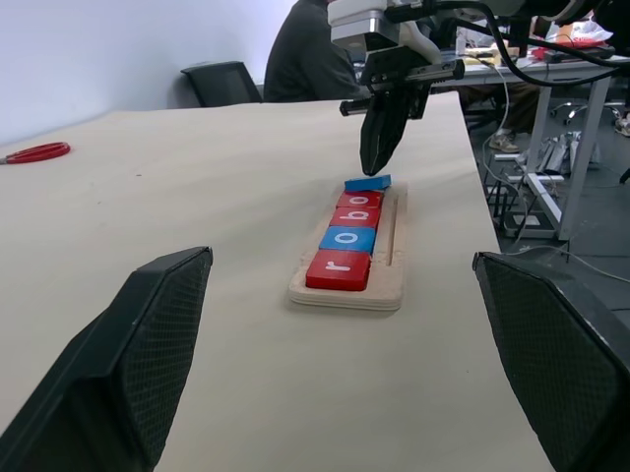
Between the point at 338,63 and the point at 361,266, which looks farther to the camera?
the point at 338,63

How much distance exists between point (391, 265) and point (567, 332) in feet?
0.498

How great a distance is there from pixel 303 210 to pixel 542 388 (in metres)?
0.249

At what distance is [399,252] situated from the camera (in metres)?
0.228

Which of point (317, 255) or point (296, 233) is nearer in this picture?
point (317, 255)

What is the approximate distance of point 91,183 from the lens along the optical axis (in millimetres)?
443

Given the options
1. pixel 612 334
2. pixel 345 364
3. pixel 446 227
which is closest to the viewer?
pixel 612 334

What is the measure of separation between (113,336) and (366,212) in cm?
22.6

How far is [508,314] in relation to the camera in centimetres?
8.5

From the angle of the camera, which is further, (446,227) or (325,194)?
(325,194)

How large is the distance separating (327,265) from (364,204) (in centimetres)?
8.8

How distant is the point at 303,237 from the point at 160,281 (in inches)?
7.94

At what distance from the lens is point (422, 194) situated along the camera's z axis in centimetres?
31.2

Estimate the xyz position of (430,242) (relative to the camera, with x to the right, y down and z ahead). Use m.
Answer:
(0.075, 0.003, 0.249)

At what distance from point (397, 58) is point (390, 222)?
0.436 ft

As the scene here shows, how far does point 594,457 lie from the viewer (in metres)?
0.060

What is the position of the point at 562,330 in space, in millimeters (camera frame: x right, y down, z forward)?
(43, 16, 66)

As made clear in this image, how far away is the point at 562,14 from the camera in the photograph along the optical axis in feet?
0.987

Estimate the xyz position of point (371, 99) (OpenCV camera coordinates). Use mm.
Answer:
(49, -119, 330)

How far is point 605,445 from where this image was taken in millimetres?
59

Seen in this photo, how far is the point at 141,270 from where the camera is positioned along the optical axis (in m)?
0.075

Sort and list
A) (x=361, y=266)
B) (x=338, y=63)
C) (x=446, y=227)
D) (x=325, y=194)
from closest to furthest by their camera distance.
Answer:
(x=361, y=266) < (x=446, y=227) < (x=325, y=194) < (x=338, y=63)

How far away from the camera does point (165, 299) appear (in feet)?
0.233
